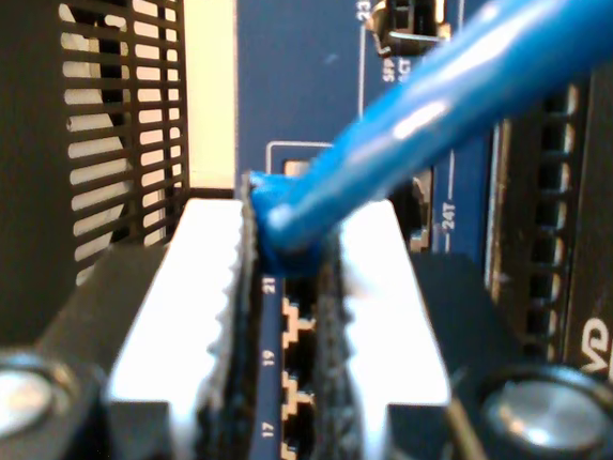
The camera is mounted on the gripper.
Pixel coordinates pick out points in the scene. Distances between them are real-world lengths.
The vector from the spot at pixel column 300, row 12 to the spot at pixel column 396, row 267 has a length of 4.9 cm.
The vector from the spot at pixel column 444, row 368 to the spot at pixel column 272, row 166 has a length of 5.9 cm.
The vector from the spot at pixel column 372, row 384 to the spot at pixel column 109, row 370 has a length of 2.7 cm.
The estimated depth of the spot at pixel column 444, row 368 from the camera is 6.9 cm.
